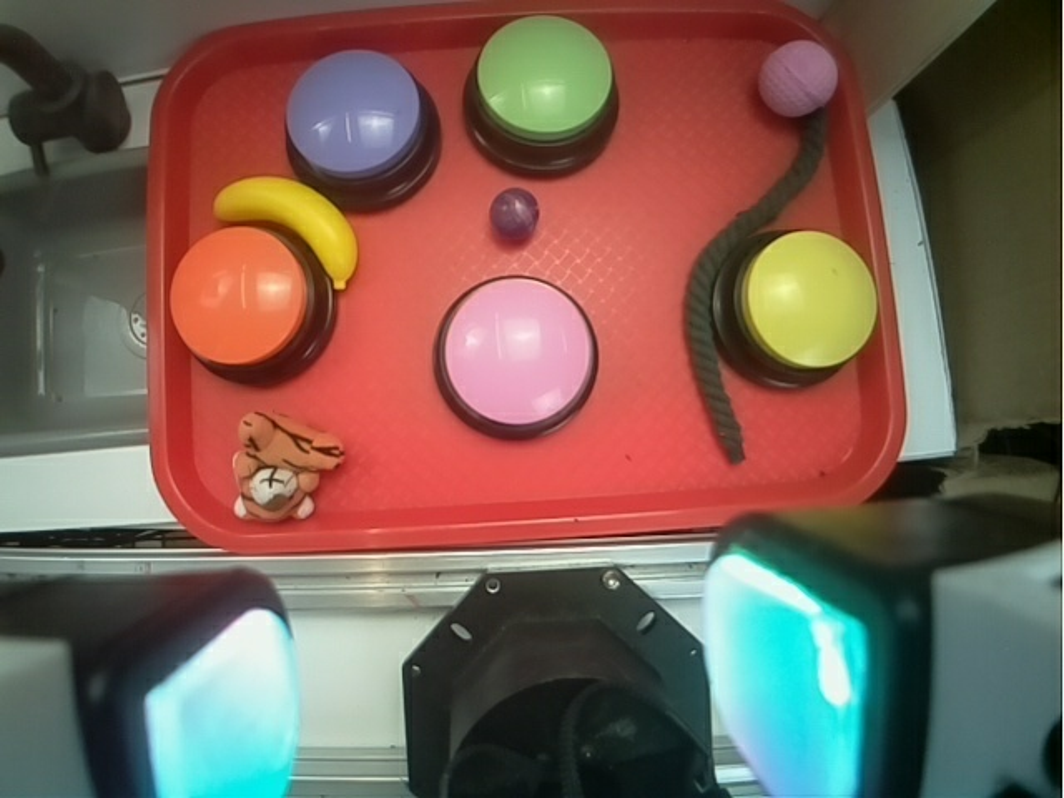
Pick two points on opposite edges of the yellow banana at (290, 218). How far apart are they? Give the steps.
Real size ≈ 7.8 cm
Edge pixels: (231, 183), (357, 258)
Apparent size = √((357 - 231)² + (258 - 183)²) = 147 px
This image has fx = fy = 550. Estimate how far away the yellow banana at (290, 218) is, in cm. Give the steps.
Distance = focal length · real size / apparent size = 550 · 7.8 / 147 = 29.2 cm
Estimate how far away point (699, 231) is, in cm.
30.6
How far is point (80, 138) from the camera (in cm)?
29.2
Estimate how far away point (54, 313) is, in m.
0.301
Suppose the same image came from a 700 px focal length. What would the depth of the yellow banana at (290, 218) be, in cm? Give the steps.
Distance = focal length · real size / apparent size = 700 · 7.8 / 147 = 37.1 cm
